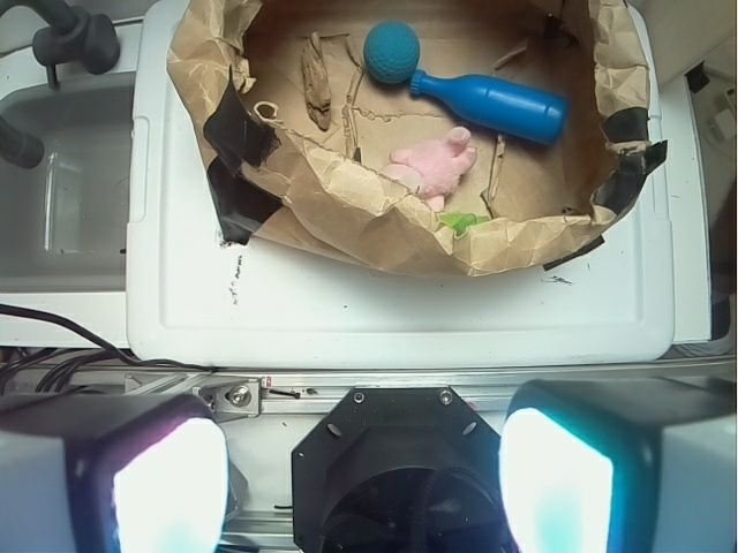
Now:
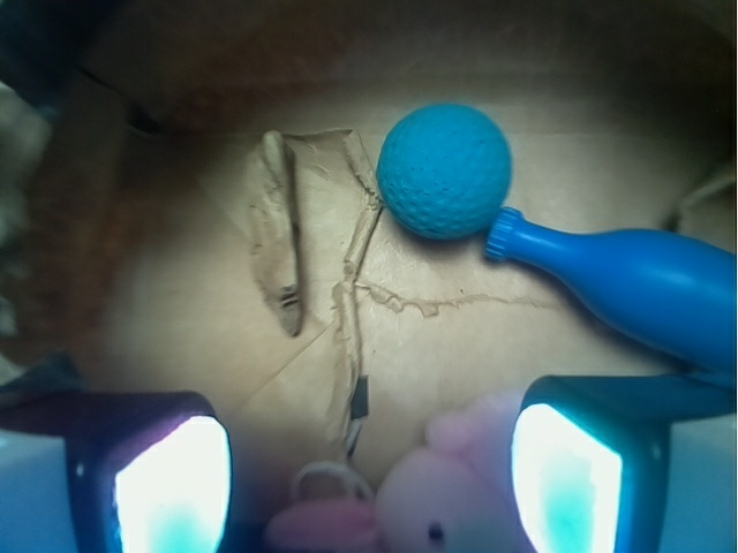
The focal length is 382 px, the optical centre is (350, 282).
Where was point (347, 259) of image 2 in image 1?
[348, 95]
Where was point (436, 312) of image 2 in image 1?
[389, 120]
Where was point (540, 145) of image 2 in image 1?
[434, 44]
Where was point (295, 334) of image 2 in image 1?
[326, 129]
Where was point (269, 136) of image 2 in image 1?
[314, 34]
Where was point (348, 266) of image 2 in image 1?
[349, 98]
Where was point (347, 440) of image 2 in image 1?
hidden
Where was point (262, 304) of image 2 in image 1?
[308, 117]
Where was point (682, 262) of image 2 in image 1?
[485, 85]
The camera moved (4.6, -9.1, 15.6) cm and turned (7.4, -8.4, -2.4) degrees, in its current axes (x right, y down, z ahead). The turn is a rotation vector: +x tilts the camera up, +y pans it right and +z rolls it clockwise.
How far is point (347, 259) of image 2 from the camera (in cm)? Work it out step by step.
In image 1: (348, 95)
Lens distortion: small
Without the rotation = (348, 95) rotated by (-7.4, 8.4, 2.4) degrees = (410, 152)
Shift in y = 152 - 259 = -107 px
Pixels from centre = 152 - 282 = -130 px
Depth = (focal length · move down - pixels from centre · move ahead) / shift = (382 · (-9.1) - (-130) · 15.6) / (-107) = (-3476.2 - (-2028)) / (-107) = -1448.2 / (-107) = 13.5 cm
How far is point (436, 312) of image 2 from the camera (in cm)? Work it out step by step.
In image 1: (389, 120)
Lens distortion: small
Without the rotation = (389, 120) rotated by (-7.4, 8.4, 2.4) degrees = (450, 175)
Shift in y = 175 - 312 = -137 px
Pixels from centre = 175 - 282 = -107 px
Depth = (focal length · move down - pixels from centre · move ahead) / shift = (382 · (-9.1) - (-107) · 15.6) / (-137) = (-3476.2 - (-1669.2)) / (-137) = -1807 / (-137) = 13.2 cm
